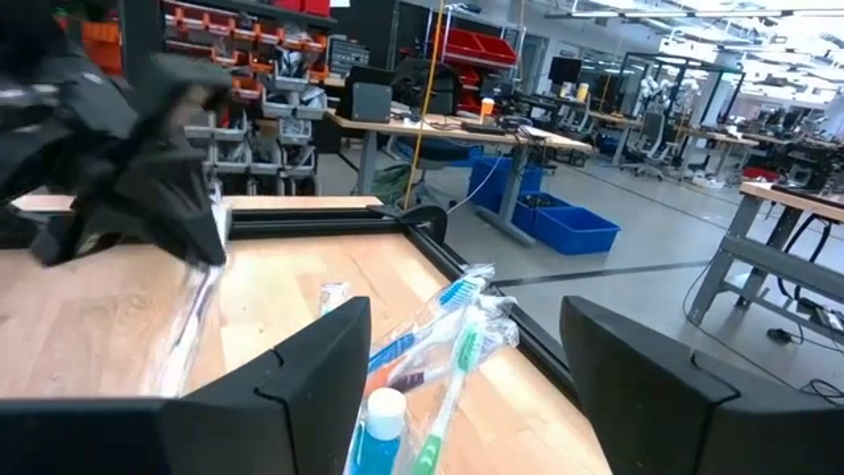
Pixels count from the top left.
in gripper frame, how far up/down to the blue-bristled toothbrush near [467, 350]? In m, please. down: 0.067 m
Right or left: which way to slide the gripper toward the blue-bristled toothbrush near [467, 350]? right
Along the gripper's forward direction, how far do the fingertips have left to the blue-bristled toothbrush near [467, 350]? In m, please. approx. 0.078 m
